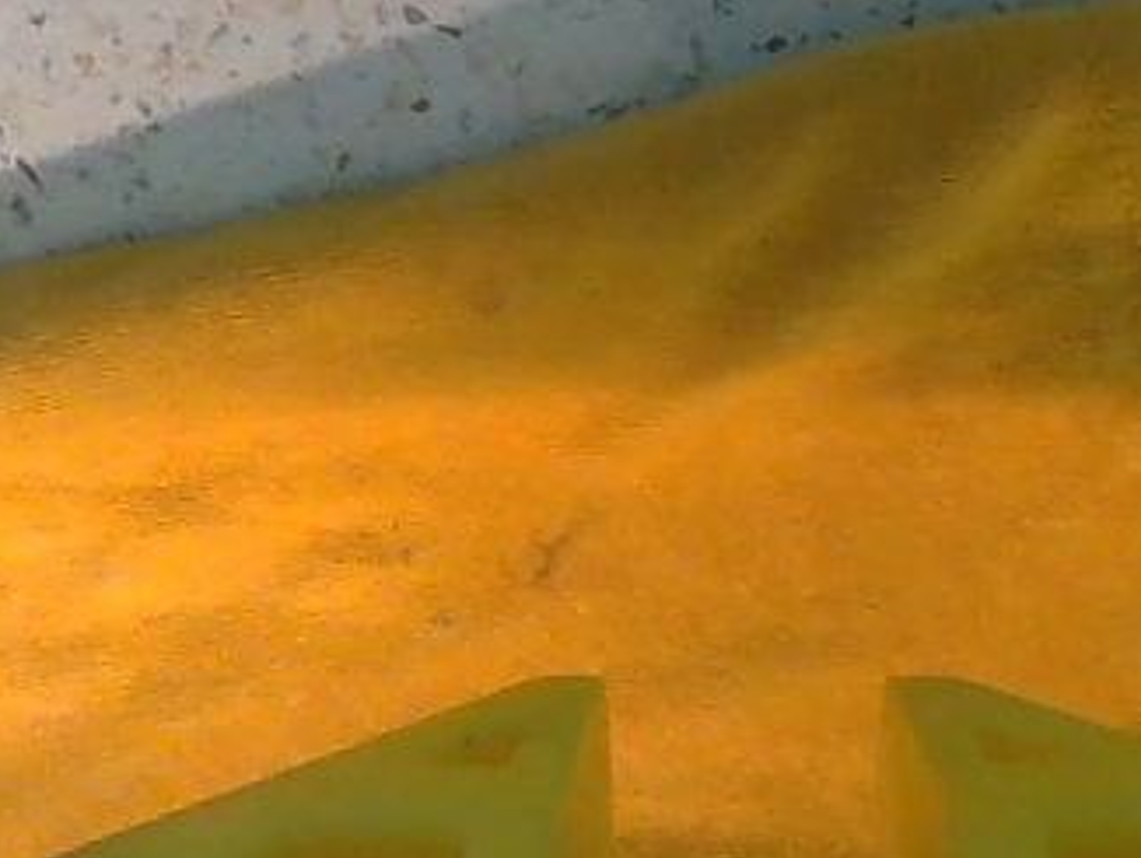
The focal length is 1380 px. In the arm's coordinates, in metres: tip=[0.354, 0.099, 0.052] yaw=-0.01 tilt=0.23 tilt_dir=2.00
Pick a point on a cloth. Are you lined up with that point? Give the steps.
Cloth: pixel (649, 397)
Where the gripper would land: (778, 508)
Gap right in the picture ~ -0.011 m
Gap up in the picture ~ 0.012 m
Picture right, in the arm's axes = (cos(yaw), sin(yaw)) = (cos(-0.01), sin(-0.01)) = (1.000, -0.010)
Picture up, in the arm's axes = (-sin(yaw), cos(yaw)) = (0.010, 1.000)
Move = gap right * picture right + gap up * picture up = -0.011 * (1.000, -0.010) + 0.012 * (0.010, 1.000) = (-0.011, 0.012) m
New position = tip + move = (0.354, 0.099) + (-0.011, 0.012) = (0.343, 0.111) m
Length of the move = sqrt((-0.011)**2 + 0.012**2) = 0.016 m
Lined up (within 0.02 m)? 0.016 < 0.02, so yes
